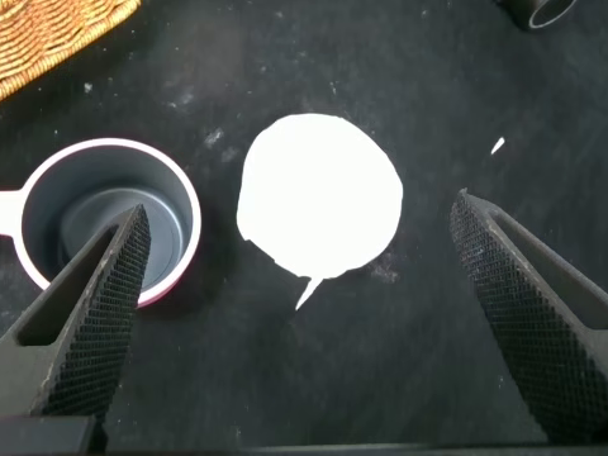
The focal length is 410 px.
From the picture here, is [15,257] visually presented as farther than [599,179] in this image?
No

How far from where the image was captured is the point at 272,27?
320mm

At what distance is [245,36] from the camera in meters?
0.309

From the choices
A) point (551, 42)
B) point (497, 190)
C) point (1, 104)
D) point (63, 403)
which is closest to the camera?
point (63, 403)

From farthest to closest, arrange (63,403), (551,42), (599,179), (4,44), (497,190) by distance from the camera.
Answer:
(551,42)
(599,179)
(497,190)
(4,44)
(63,403)

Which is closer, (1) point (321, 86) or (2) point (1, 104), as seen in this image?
(2) point (1, 104)

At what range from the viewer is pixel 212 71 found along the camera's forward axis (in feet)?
0.959

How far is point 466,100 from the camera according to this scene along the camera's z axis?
1.180 feet

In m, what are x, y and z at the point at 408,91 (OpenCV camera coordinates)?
(0.085, -0.112, 0.343)

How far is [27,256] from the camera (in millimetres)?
176

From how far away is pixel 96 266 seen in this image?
0.086m

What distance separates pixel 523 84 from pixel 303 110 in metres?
0.217

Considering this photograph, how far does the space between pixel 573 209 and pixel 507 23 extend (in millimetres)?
187

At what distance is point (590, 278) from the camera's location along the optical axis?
0.344 m

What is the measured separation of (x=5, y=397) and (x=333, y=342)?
0.716ft

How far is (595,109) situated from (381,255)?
0.276 meters

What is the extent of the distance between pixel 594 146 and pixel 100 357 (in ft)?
1.452

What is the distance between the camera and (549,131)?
1.237 ft

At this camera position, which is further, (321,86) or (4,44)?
(321,86)

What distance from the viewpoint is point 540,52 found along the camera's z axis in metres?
0.405

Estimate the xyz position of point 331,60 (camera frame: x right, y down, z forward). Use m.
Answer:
(0.021, -0.134, 0.328)

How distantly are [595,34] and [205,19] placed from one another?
39.2 centimetres

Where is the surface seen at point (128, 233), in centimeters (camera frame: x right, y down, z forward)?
(-4.4, 0.1, 9.8)
